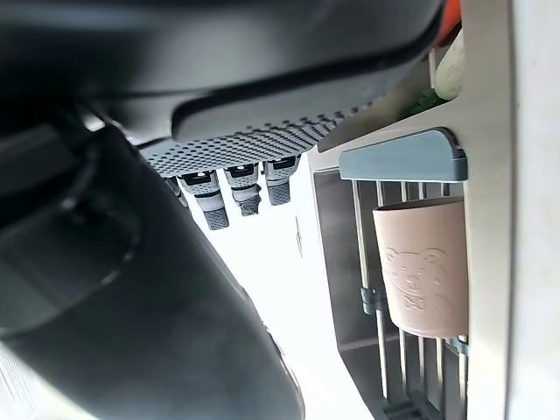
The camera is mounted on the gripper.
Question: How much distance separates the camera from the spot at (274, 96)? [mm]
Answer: about 64 millimeters

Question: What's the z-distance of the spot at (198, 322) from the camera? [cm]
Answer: about 6.7 centimeters

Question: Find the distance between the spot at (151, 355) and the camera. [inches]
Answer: about 2.5 inches

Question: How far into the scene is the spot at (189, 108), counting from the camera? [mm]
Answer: about 62 millimeters

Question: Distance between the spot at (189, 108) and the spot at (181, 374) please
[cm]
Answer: about 6.5 centimeters

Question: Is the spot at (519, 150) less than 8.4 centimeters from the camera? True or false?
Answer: false

